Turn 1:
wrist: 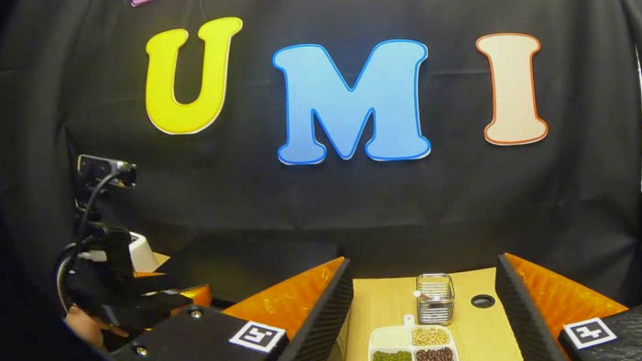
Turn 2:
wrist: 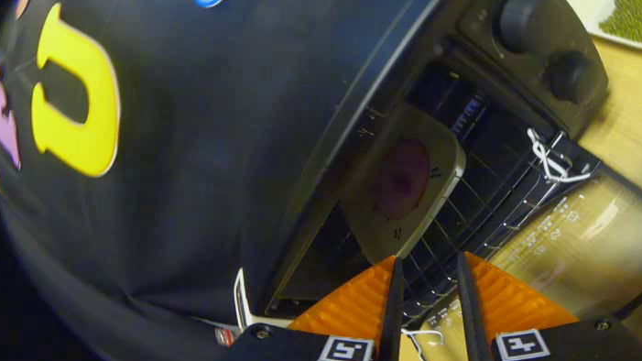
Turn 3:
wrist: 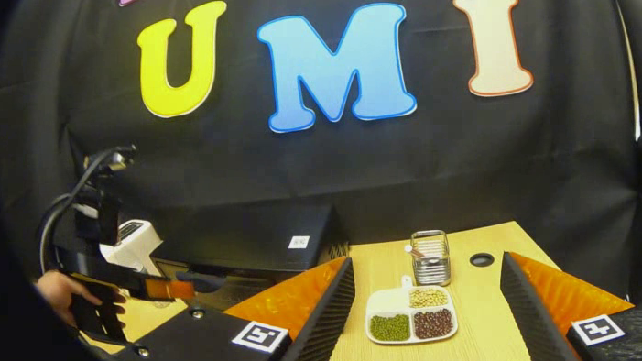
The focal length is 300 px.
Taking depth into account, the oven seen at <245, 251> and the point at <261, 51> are 49.3 cm apart.
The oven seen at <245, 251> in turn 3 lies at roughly 48.2 cm from the camera.
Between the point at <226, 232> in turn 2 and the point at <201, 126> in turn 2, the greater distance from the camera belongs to the point at <226, 232> in turn 2.
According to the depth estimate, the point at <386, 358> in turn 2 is 7.1 cm from the camera.
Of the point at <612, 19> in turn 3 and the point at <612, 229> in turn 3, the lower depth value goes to the point at <612, 19> in turn 3.
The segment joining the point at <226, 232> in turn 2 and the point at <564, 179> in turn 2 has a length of 57.0 cm.
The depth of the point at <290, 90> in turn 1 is 63.7 cm.
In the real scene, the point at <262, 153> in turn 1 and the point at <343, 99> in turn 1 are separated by 24.1 cm, point to point.
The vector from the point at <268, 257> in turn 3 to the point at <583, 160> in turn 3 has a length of 75.7 cm.
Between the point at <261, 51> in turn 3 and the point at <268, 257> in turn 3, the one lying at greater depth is the point at <261, 51> in turn 3.
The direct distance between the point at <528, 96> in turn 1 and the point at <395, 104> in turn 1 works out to 31.7 cm.
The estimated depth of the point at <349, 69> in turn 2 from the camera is 14.9 cm.
